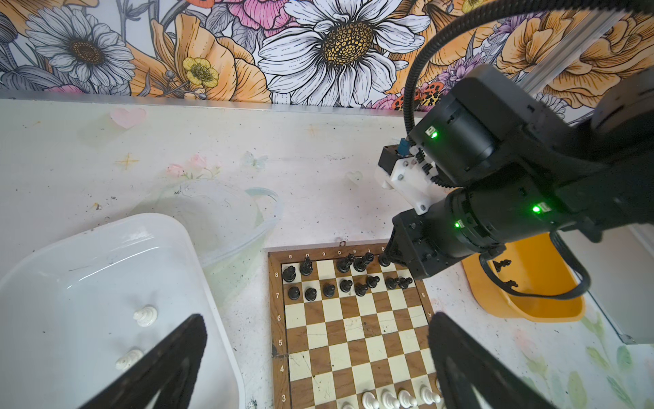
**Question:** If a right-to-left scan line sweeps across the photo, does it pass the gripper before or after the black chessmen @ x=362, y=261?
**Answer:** after

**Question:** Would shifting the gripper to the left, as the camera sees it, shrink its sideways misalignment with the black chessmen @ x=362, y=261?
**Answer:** no

